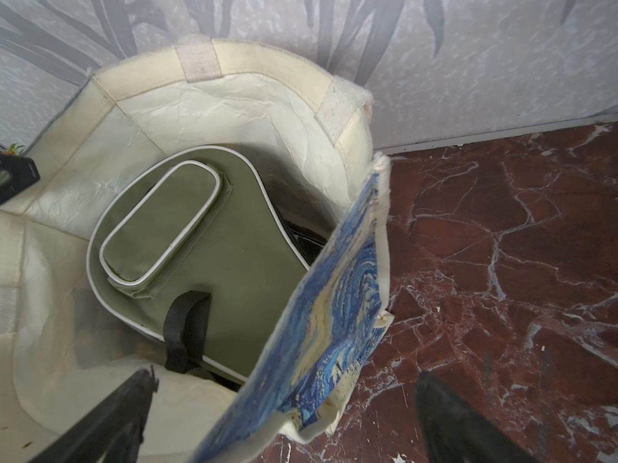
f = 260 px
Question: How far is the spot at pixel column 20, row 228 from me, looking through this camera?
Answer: 20.6cm.

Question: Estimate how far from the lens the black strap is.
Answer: 21.1cm.

